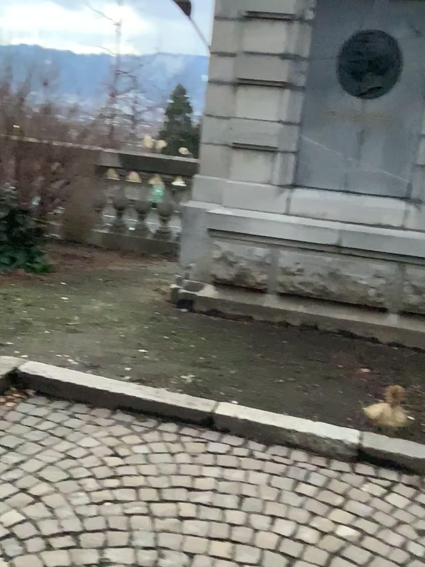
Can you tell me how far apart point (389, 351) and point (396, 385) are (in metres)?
0.76

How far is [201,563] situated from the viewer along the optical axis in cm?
240

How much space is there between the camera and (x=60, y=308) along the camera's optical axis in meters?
4.75

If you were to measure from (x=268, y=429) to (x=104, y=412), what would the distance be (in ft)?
2.68

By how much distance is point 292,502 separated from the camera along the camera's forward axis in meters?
2.85

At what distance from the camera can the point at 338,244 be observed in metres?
4.87

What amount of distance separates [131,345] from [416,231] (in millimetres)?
2069

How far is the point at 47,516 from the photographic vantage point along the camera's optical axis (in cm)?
257

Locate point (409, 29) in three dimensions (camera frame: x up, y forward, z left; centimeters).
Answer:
(166, 468, -129)

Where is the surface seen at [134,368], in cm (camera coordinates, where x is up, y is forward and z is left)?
(-47, 392, 43)

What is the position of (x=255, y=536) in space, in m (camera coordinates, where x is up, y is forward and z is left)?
(-0.94, 2.59, -0.16)

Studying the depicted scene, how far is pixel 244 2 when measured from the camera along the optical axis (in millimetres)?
4827

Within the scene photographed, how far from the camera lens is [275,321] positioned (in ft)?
16.2

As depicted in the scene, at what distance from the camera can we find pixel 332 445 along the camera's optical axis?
3.32m

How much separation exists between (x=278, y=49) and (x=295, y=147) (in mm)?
654

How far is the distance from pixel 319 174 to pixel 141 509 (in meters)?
2.99

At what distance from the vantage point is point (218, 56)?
494 cm
